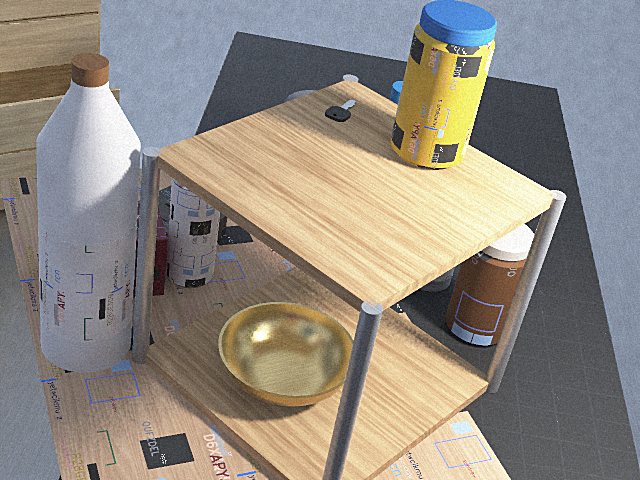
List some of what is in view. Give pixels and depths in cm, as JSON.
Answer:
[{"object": "bowl", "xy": [285, 353], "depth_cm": 100.5}, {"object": "jar", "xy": [488, 288], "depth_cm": 103.2}]

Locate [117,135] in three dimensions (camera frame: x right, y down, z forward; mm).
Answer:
(-170, -88, 837)

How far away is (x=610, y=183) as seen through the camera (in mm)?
3146

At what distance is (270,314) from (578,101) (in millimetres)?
2808

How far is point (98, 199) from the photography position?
84.8 cm

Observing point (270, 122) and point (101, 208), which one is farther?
point (270, 122)

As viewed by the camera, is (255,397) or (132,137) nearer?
(132,137)

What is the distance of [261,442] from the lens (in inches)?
35.89

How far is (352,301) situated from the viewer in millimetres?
738

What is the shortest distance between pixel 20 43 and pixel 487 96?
124.0cm

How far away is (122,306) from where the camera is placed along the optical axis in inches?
37.06

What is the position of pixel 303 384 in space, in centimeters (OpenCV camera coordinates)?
(-1.6, 14.1, 97.4)

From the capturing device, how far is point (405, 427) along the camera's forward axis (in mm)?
953

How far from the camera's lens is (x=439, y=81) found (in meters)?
0.84

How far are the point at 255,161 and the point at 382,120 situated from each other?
15.5 cm

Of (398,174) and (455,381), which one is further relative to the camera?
(455,381)

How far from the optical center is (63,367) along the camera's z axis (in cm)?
96.3

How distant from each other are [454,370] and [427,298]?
0.13 m
